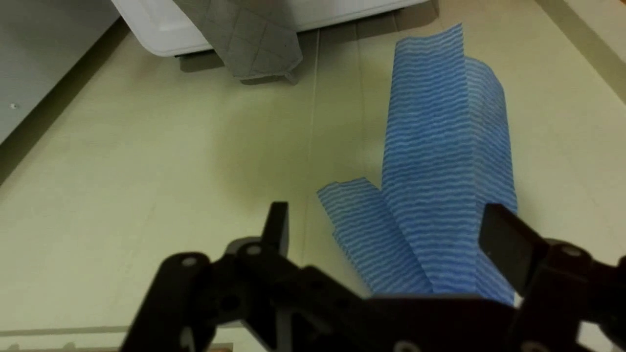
[INFO] the spot at column 175, row 189 camera distance (inches): 22.4
[INFO] distant one of the spot at column 265, row 253, the spot at column 547, row 230: spot at column 547, row 230
[INFO] sensor-to-spot at column 253, row 44 distance (inches): 25.4
[INFO] the spot at column 131, row 124 camera distance (inches): 28.8
[INFO] range to the spot at column 87, row 54 (inches): 37.2
[INFO] depth reading for the spot at column 132, row 218 (inches): 21.5
